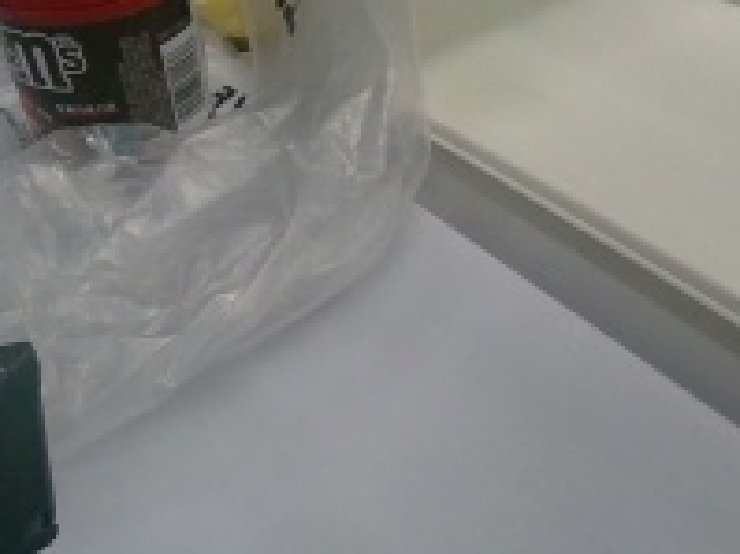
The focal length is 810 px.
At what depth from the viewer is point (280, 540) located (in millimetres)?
177

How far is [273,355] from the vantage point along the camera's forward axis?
0.217 m

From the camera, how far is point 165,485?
0.188 meters

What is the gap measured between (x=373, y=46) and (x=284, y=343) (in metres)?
0.087

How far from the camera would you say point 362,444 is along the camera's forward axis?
0.640 feet

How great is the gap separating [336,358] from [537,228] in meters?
0.067

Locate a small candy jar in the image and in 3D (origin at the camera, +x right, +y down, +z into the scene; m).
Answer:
(91, 16), at (-0.082, -0.076, 0.241)

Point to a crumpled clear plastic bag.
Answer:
(46, 191)

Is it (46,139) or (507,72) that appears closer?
(46,139)

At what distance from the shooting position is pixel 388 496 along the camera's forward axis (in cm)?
18.4

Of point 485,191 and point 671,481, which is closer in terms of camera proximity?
point 671,481

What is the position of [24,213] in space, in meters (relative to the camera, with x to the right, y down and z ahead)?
(-0.092, -0.017, 0.217)

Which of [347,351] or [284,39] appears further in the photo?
[284,39]

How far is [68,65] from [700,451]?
21.0 cm

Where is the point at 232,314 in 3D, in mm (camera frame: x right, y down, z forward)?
(-32, 9, 186)

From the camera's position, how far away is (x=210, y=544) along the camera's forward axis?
177 mm

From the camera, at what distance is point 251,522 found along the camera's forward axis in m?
0.180

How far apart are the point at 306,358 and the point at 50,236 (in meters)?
0.076

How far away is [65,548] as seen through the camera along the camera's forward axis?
0.581 ft
